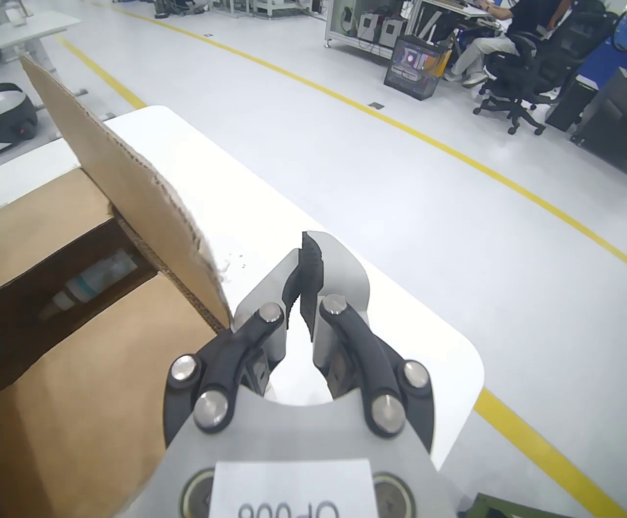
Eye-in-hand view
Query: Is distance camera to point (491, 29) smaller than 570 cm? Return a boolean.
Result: true
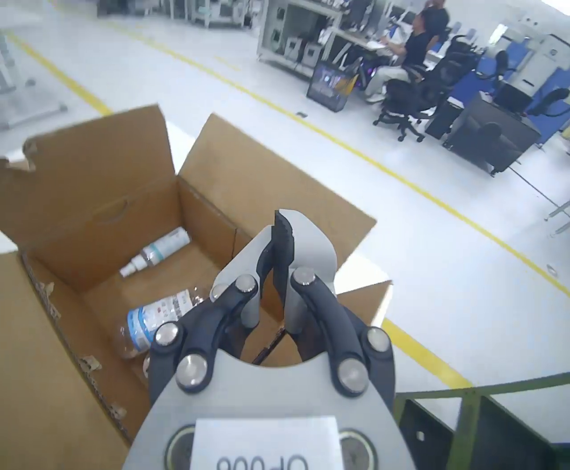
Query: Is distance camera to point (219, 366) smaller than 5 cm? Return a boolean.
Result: false
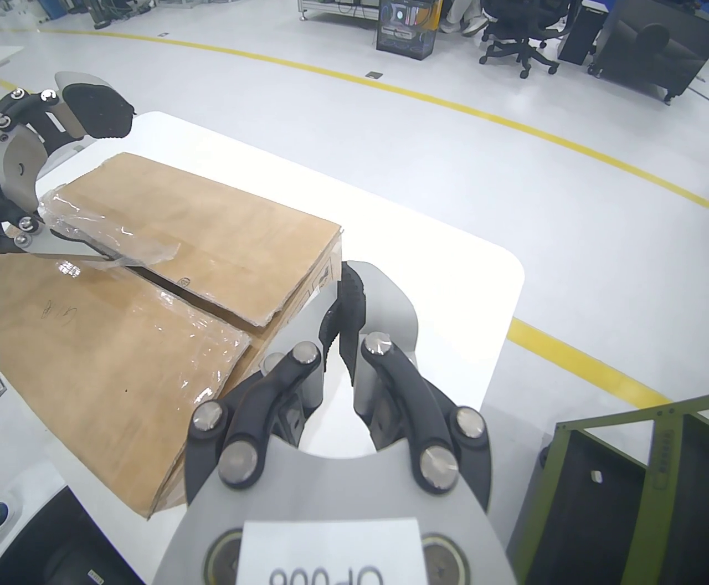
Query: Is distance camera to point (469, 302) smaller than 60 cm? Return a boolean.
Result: true
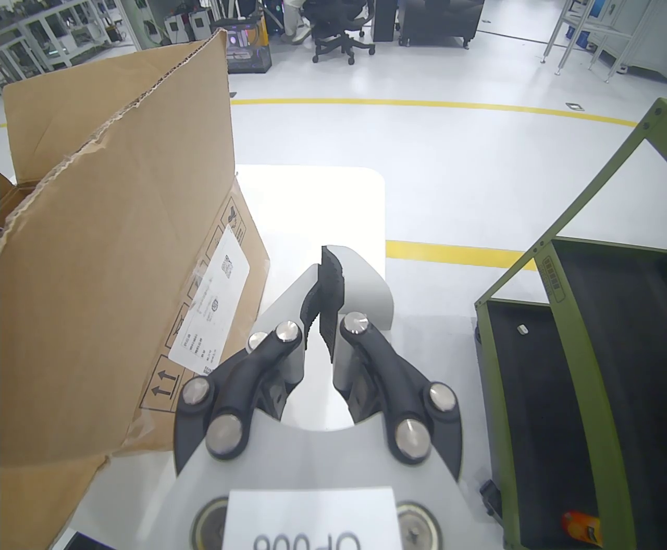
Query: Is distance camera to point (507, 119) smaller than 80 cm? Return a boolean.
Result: false
